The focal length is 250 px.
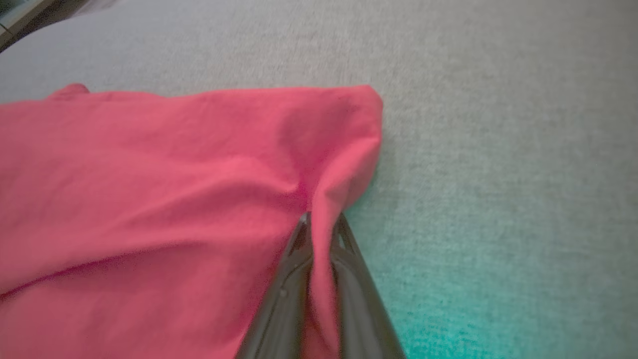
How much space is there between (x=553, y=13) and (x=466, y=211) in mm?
146

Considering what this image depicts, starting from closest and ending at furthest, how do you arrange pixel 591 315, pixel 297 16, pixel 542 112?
1. pixel 591 315
2. pixel 542 112
3. pixel 297 16

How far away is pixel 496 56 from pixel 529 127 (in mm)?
48

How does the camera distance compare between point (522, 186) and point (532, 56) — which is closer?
point (522, 186)

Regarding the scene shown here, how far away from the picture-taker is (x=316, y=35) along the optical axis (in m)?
0.158

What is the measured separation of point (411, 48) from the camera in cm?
13.7

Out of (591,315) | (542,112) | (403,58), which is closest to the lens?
(591,315)

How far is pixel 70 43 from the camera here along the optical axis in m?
0.256

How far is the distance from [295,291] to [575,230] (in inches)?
4.10

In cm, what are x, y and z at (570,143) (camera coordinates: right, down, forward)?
(10.7, -2.4, 10.0)

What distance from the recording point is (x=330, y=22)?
0.162 m

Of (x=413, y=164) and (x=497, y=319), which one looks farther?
(x=413, y=164)

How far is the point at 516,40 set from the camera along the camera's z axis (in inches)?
5.07

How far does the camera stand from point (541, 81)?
0.377 feet

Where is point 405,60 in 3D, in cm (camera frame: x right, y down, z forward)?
(4.8, -7.6, 13.4)

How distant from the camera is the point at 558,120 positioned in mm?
105

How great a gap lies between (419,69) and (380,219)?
0.087 m

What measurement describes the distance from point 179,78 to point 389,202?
6.45 inches

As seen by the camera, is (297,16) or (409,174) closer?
(409,174)

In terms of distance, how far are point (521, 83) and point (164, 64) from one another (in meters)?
0.226

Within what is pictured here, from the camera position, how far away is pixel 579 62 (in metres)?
0.116

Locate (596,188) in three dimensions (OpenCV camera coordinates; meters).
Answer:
(0.108, -0.004, 0.091)

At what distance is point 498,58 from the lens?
0.409 ft
